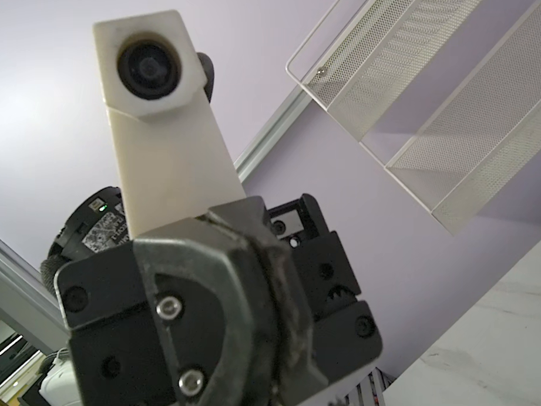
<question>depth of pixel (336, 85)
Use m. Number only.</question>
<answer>0.557</answer>
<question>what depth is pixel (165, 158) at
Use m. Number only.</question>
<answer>0.151</answer>
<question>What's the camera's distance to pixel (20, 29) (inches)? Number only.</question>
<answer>24.3</answer>
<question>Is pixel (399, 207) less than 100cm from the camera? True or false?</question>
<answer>true</answer>
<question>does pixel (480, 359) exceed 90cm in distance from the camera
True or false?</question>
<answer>false</answer>
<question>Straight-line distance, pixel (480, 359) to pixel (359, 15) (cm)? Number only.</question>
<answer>46.1</answer>
